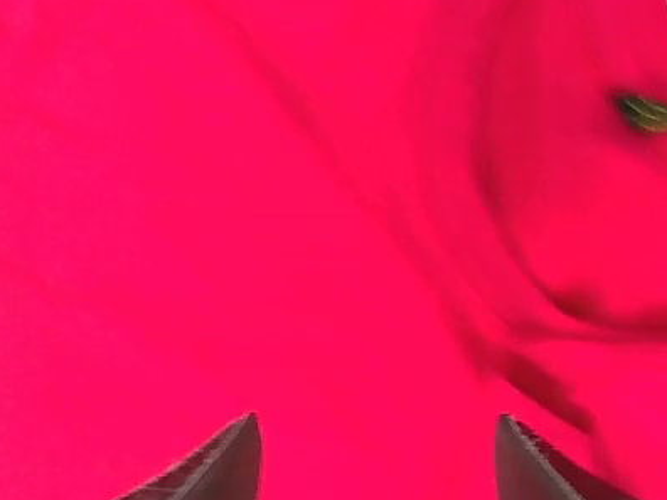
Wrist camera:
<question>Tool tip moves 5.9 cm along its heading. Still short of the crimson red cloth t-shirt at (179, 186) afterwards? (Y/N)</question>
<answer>Y</answer>
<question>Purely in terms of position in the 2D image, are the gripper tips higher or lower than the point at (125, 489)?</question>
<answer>Higher</answer>
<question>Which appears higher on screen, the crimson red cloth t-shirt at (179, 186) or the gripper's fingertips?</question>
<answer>The crimson red cloth t-shirt at (179, 186)</answer>
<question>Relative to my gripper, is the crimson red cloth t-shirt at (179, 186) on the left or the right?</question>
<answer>Left</answer>
